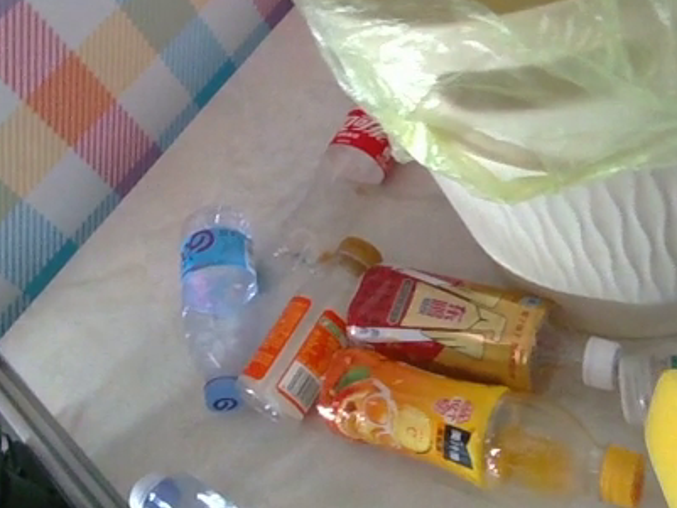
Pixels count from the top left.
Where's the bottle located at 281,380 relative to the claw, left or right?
Left.
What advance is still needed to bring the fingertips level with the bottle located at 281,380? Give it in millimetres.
About 298 mm, forward only.
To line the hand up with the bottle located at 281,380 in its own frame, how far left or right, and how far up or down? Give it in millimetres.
You'd move 20 mm left and 289 mm down.
